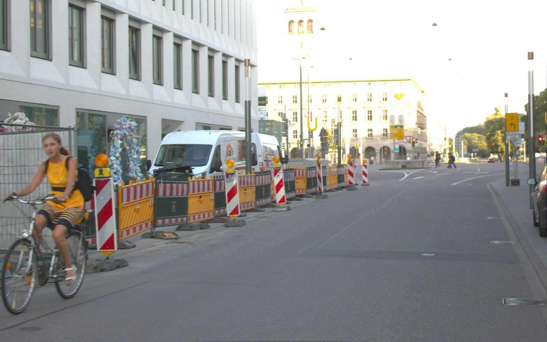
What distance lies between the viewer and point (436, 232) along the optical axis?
20176 millimetres

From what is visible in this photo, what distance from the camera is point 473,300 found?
10.7m

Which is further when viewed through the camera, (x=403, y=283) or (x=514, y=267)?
(x=514, y=267)

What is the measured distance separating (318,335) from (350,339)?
0.94 ft

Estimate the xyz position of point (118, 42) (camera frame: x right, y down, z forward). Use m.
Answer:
(-5.34, -4.33, 33.94)

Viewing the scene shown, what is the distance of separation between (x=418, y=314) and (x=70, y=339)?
11.5 ft

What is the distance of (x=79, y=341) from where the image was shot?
7.88 metres

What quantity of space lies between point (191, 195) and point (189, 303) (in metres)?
10.6

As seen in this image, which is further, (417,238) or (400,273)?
(417,238)

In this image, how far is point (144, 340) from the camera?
7.99 m

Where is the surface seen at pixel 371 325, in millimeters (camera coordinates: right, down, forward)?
(926, 1446, 9028)

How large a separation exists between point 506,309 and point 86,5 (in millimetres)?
23349

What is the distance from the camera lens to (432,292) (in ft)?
36.9

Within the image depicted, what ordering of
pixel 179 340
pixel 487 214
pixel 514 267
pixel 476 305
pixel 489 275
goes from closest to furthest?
pixel 179 340 → pixel 476 305 → pixel 489 275 → pixel 514 267 → pixel 487 214

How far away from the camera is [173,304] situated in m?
9.83

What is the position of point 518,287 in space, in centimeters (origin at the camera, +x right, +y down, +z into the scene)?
(301, 146, 1194)

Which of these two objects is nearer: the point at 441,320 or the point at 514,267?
the point at 441,320

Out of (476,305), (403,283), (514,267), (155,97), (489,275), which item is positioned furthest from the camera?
(155,97)

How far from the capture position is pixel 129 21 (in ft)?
112

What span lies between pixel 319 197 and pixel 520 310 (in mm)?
24919

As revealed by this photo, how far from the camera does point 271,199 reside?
28.3 metres

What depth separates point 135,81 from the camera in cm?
3431

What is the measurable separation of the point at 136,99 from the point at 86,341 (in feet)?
88.2
